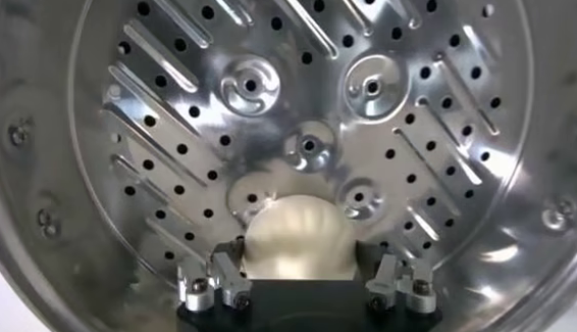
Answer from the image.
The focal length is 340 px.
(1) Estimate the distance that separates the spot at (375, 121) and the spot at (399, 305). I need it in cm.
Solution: About 11 centimetres, straight-line.
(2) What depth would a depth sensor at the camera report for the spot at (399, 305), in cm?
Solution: Somewhere near 15 centimetres.
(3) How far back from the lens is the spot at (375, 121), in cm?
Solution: Estimated at 21 centimetres.
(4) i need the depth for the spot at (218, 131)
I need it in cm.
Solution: It's 20 centimetres away.
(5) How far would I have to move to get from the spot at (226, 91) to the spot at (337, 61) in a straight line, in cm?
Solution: It's about 7 centimetres.
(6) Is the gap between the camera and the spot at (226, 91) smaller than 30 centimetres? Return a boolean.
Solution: true
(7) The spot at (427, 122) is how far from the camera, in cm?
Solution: Approximately 21 centimetres.
